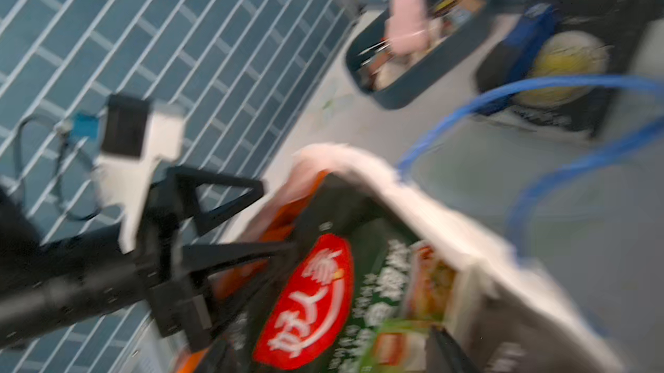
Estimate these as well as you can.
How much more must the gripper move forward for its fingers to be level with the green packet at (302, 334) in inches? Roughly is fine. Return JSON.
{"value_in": 5}
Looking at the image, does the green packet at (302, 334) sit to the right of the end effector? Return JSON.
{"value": false}
